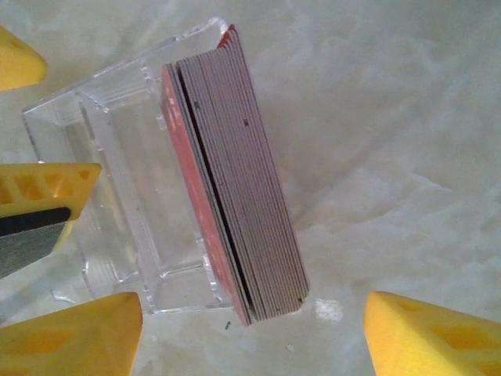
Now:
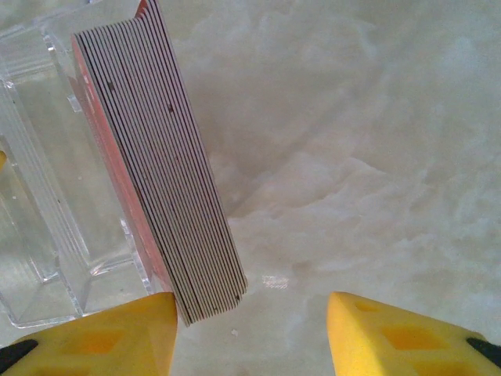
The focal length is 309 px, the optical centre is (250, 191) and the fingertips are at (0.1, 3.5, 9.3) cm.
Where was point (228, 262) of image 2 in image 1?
[293, 265]
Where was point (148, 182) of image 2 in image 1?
[223, 187]
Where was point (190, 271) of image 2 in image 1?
[256, 272]
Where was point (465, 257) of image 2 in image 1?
out of view
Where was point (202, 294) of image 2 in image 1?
[266, 295]
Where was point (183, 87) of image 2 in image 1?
[258, 104]
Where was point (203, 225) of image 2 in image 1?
[271, 228]
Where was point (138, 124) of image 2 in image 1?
[216, 137]
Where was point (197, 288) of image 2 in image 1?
[262, 289]
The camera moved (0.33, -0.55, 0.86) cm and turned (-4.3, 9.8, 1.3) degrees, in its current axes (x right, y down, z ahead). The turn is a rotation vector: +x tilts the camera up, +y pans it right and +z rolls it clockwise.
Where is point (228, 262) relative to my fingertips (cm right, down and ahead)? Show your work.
Match in image 1: (293, 265)
Lens distortion: small
Corrected for the turn = (293, 265) rotated by (4.3, -9.8, -1.3) degrees = (241, 240)
Parallax in y = 240 - 262 = -22 px
Pixels from centre = 240 - 191 = 49 px
Depth = (focal length * move down - pixels from centre * move ahead) / parallax = (309 * (-0.55) - 49 * 0.86) / (-22) = (-169.95 - 42.14) / (-22) = -212.09 / (-22) = 9.6 cm
Right of the camera = (x - centre x) * depth / focal length = (228 - 250) * 9.6 / 309 = -0.7 cm
Down from the camera = (y - centre y) * depth / focal length = (262 - 191) * 9.6 / 309 = 2.2 cm
Offset = (right, down, depth) - fingertips = (-0.7, 2.2, 9.6) - (0.1, 3.5, 9.3) = (-0.8, -1.3, 0.3) cm
Would closing now pinch that exact spot? maybe
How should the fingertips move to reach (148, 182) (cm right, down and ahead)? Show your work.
Match in image 1: (223, 187)
Lens distortion: small
Corrected for the turn = (223, 187) rotated by (4.3, -9.8, -1.3) degrees = (168, 164)
Parallax in x = 168 - 148 = 20 px
Pixels from centre = 168 - 250 = -82 px
Depth = (focal length * move right - pixels from centre * move ahead) / parallax = (309 * 0.33 - (-82) * 0.86) / 20 = (101.97 - (-70.52)) / 20 = 172.49 / 20 = 8.6 cm
Right of the camera = (x - centre x) * depth / focal length = (148 - 250) * 8.6 / 309 = -2.8 cm
Down from the camera = (y - centre y) * depth / focal length = (182 - 191) * 8.6 / 309 = -0.3 cm
Offset = (right, down, depth) - fingertips = (-2.8, -0.3, 8.6) - (0.1, 3.5, 9.3) = (-2.9, -3.8, -0.7) cm
Would closing now pinch that exact spot? no
